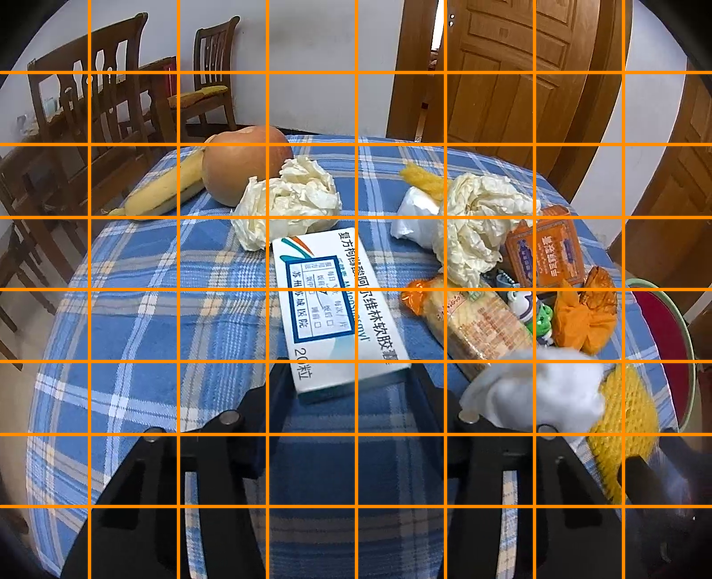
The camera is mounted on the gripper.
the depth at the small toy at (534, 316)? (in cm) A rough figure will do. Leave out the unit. 13
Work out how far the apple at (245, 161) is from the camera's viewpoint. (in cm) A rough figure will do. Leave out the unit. 16
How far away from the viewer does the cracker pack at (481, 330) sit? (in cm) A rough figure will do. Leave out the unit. 12
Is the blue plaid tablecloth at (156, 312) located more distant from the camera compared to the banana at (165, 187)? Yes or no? No
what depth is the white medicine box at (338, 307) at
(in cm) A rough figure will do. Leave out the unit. 12
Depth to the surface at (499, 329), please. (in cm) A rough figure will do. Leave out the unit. 12
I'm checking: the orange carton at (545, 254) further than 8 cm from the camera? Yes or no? Yes
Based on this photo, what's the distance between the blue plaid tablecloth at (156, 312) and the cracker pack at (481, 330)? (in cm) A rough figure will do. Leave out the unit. 18
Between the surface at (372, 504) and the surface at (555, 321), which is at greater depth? surface at (555, 321)
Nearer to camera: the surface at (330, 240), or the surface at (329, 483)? surface at (329, 483)
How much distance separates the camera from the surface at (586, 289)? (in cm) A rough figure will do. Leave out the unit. 14
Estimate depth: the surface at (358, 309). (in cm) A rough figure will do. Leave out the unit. 12
